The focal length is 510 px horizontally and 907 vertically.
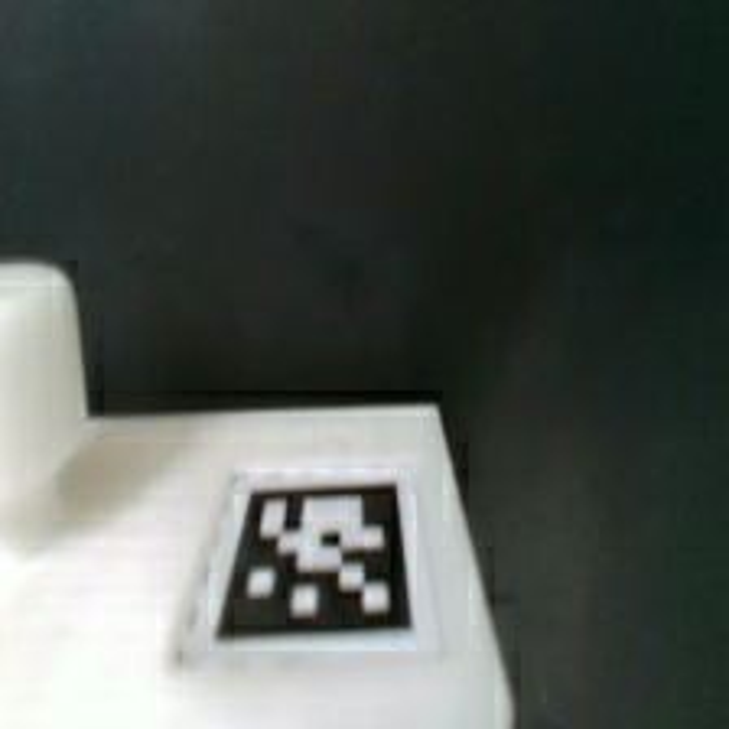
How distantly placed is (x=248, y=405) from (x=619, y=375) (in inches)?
2.83

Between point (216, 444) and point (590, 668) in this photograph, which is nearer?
point (216, 444)

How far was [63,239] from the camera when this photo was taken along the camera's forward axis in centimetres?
9.0

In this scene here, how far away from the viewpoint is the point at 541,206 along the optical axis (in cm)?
9.4

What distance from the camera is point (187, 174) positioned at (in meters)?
0.09

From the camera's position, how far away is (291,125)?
0.294ft

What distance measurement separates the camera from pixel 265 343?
95 millimetres

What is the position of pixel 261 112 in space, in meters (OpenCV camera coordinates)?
(-0.019, -0.024, 0.089)

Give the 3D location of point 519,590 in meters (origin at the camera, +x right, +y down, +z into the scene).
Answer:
(0.031, 0.027, 0.107)

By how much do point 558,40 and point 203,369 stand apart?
7.2 cm

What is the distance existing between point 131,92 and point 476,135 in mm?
59

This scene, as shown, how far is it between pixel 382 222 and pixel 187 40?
3.7cm

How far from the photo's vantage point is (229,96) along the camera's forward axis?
0.289ft

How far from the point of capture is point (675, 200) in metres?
0.10

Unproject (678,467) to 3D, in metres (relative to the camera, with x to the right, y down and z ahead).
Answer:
(0.063, 0.012, 0.105)

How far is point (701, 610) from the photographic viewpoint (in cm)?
11.0

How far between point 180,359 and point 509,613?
72mm

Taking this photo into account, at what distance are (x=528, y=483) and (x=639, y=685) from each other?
0.126ft

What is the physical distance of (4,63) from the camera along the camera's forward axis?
0.09 metres
